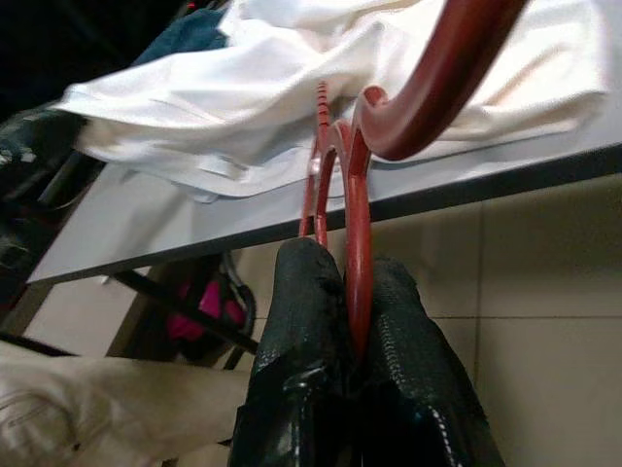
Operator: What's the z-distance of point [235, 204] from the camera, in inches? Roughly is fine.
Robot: About 12 in
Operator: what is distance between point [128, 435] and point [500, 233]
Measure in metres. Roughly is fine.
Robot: About 0.85 m
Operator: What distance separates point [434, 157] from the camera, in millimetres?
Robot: About 207 mm
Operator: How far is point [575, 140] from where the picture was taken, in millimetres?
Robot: About 165 mm
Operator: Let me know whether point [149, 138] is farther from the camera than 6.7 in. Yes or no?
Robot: Yes
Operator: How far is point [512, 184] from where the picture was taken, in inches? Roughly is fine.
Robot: About 7 in
